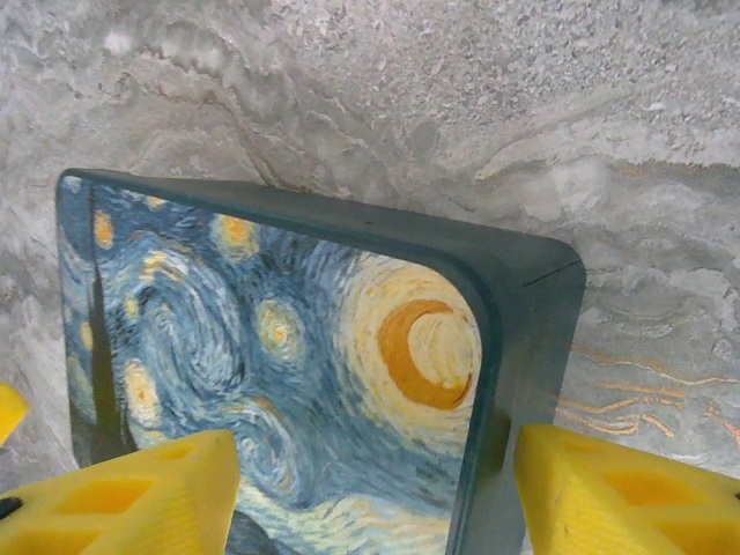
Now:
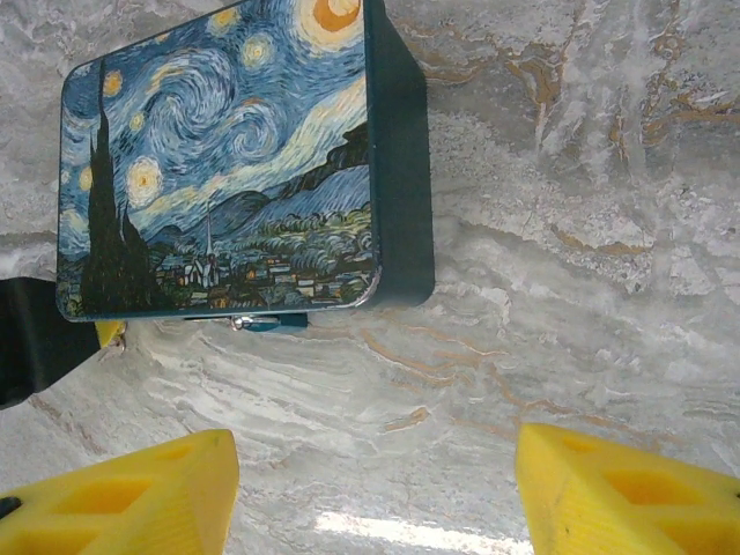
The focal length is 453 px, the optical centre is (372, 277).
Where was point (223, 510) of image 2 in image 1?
on the gripper
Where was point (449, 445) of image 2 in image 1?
hidden
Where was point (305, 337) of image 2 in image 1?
hidden
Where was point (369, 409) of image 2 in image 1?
hidden
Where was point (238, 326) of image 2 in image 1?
hidden
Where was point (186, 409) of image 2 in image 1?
hidden
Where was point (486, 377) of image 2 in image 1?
[701, 423]
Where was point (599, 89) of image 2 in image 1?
out of view
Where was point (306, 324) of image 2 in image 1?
hidden
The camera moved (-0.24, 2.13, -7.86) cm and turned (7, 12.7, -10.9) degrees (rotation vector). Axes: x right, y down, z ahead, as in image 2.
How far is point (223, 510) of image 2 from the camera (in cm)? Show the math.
Same point in image 1: it moves with the camera, so can't triangulate
Depth by eye ≈ 8.7 cm
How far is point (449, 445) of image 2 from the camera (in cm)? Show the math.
Same point in image 1: hidden, so can't triangulate
Depth by eye ≈ 21.0 cm
